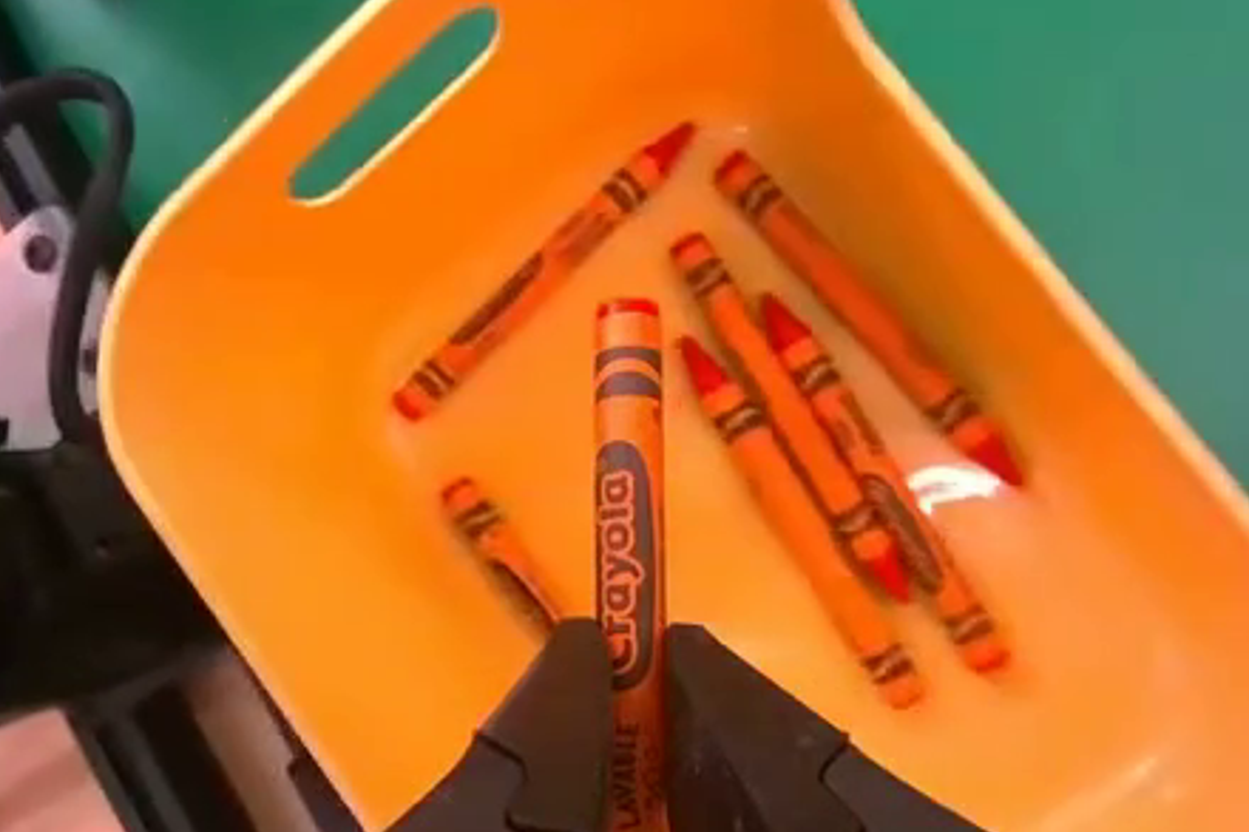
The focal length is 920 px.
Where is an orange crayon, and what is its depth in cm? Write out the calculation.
Position in the image: (745, 180)
Edges: (724, 160), (1019, 483)
Apparent size = sqrt((1019 - 724)^2 + (483 - 160)^2) = 437 px
Real size: about 9.4 cm
Depth = focal length * real size / apparent size = 920 * 9.4 / 437 = 19.8 cm
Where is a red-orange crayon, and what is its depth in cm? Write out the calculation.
Position in the image: (807, 359)
Edges: (769, 297), (995, 668)
Apparent size = sqrt((995 - 769)^2 + (668 - 297)^2) = 434 px
Real size: about 9.3 cm
Depth = focal length * real size / apparent size = 920 * 9.3 / 434 = 19.7 cm
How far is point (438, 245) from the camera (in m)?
0.205
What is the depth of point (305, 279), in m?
0.187
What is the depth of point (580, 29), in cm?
17.0
